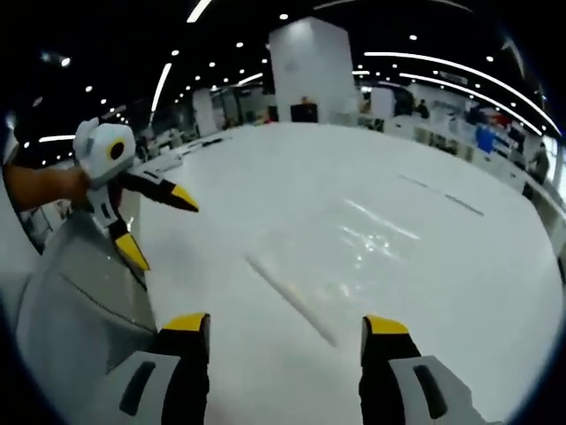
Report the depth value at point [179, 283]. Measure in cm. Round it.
22cm
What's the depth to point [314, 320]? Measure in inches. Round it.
7in
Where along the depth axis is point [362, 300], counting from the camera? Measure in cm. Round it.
18cm
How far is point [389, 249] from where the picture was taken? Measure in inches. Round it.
9in
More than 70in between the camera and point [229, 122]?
yes
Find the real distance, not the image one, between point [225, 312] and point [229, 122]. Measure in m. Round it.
5.14m
